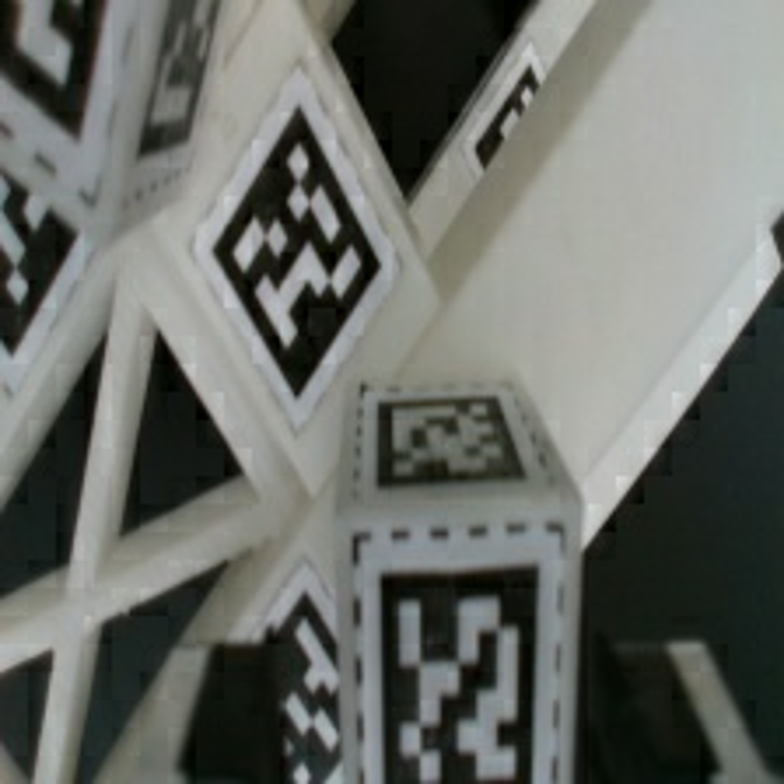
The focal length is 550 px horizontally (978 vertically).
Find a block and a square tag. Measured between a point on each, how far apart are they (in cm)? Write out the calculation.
Block: at (460, 519), depth ≈ 7.0 cm
Square tag: at (295, 250), depth ≈ 9.6 cm
Difference across the image ≈ 3.4 cm
Depth difference = 9.6 - 7.0 = 2.6 cm
Total distance = √(difference across the image² + depth difference²) = √(3.4² + 2.6²) = 4.3 cm
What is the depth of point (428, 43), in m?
0.192
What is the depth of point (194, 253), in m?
0.095
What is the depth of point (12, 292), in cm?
9.4
